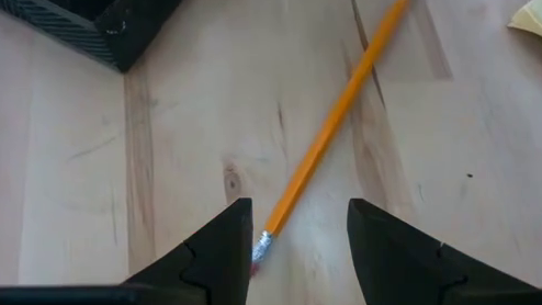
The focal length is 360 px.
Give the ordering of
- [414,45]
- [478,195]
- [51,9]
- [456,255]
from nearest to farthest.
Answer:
[456,255], [51,9], [478,195], [414,45]

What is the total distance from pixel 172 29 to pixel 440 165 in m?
0.157

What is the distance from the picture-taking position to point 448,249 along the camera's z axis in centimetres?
7.2

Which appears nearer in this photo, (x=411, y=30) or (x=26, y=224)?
(x=26, y=224)

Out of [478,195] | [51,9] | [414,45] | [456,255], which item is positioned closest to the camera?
[456,255]

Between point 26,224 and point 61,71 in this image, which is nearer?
point 26,224

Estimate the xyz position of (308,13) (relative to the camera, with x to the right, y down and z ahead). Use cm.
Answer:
(2.1, -7.9, 20.2)

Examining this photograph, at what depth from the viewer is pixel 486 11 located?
213mm

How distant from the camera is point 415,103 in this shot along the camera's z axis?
0.617 feet

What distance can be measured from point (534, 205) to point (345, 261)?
101 millimetres

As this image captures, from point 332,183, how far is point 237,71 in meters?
0.076

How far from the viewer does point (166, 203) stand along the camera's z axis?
0.161 m

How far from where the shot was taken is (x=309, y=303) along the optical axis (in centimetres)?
15.1

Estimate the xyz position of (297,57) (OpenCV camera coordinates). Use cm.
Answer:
(1.4, -5.1, 19.2)

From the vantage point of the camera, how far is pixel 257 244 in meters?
0.157

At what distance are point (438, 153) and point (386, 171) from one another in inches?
1.18

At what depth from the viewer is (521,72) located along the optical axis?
200mm

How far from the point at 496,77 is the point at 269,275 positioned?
165mm

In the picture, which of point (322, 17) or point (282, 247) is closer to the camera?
point (282, 247)

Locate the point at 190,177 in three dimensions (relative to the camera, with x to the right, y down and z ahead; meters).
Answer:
(-0.038, 0.012, 0.165)

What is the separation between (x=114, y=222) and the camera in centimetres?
15.6

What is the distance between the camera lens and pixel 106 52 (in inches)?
6.39
